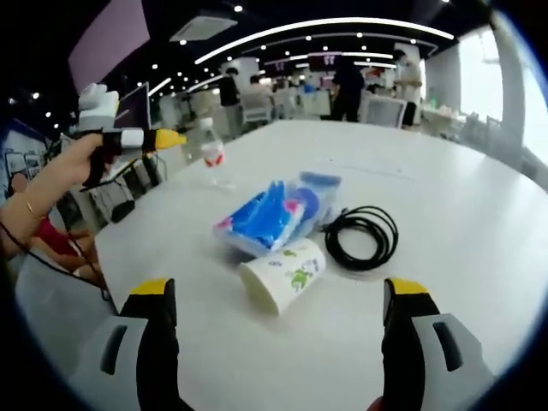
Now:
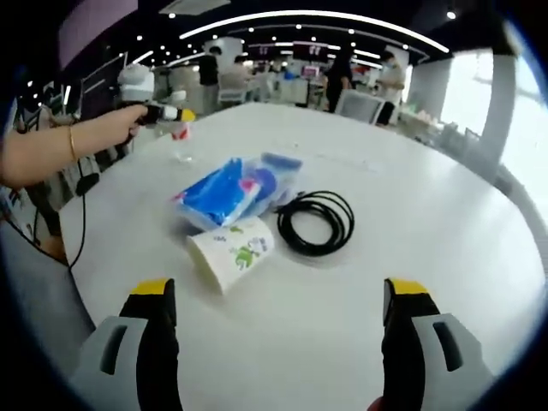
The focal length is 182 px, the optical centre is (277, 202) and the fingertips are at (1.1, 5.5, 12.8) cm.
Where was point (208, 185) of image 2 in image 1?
[255, 210]
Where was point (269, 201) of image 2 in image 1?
[314, 221]
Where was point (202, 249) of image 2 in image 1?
[259, 275]
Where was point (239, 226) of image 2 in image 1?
[291, 249]
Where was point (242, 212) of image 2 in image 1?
[290, 234]
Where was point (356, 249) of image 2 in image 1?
[402, 261]
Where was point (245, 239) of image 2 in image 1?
[299, 262]
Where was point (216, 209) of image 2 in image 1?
[264, 233]
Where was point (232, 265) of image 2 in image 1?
[288, 287]
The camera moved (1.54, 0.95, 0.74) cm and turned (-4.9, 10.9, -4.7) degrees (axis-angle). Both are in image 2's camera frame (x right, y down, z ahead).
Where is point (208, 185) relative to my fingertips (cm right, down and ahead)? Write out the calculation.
Match in image 1: (255, 210)
Lens distortion: too large to triangulate
Depth: about 22.9 cm
Right of the camera: about -9.1 cm
Down from the camera: about -2.2 cm
Offset = (right, down, depth) - fingertips = (-9.1, -2.2, 22.9) - (1.1, 5.5, 12.8) = (-10.2, -7.7, 10.1) cm
Would the fingertips close on that exact spot? no
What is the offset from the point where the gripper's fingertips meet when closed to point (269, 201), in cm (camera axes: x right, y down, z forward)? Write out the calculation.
Match in image 1: (314, 221)
Lens distortion: small
Without the rotation = (314, 221) rotated by (4.9, -10.9, 4.7) degrees = (278, 207)
Disparity in x = 278 - 269 = 9 px, too small to triangulate
Depth: about 28.3 cm
Right of the camera = (x - centre x) * depth / focal length = (269 - 277) * 28.3 / 182 = -1.2 cm
Down from the camera = (y - centre y) * depth / focal length = (201 - 202) * 28.3 / 182 = -0.2 cm
Offset = (right, down, depth) - fingertips = (-1.2, -0.2, 28.3) - (1.1, 5.5, 12.8) = (-2.3, -5.7, 15.5) cm
Would the fingertips close on that exact spot? no
